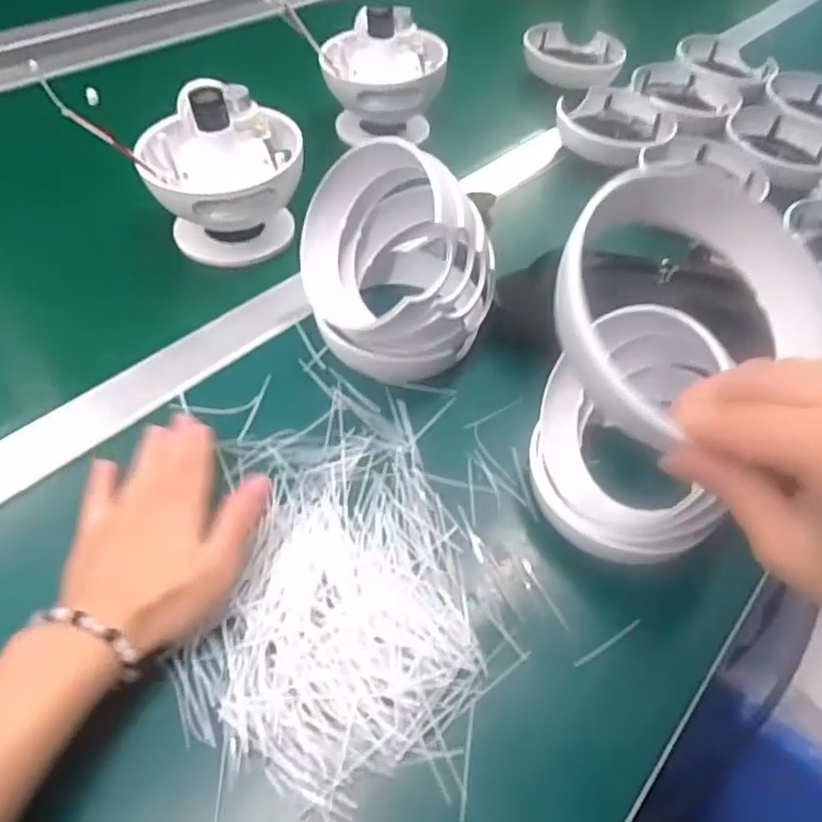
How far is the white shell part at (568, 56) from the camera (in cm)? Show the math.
Endpoints: (522, 38), (625, 60)
Physical span ≈ 12.5 cm
Span in pixels = √((625 − 522)² + (60 − 38)²) = 105 px
Focal length ≈ 670 px
Distance = focal length × physical span / span in pixels = 670 × 12.5 / 105 = 79.8 cm
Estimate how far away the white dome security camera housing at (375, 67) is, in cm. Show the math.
Endpoints: (365, 6), (365, 142)
Physical span ≈ 13.1 cm
Span in pixels = 142 − 6 = 136 px
Distance = focal length × physical span / span in pixels = 670 × 13.1 / 136 = 64.5 cm
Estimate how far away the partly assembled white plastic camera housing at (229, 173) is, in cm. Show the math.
Endpoints: (216, 79), (216, 267)
Physical span ≈ 14.6 cm
Span in pixels = 267 − 79 = 188 px
Distance = focal length × physical span / span in pixels = 670 × 14.6 / 188 = 52.0 cm
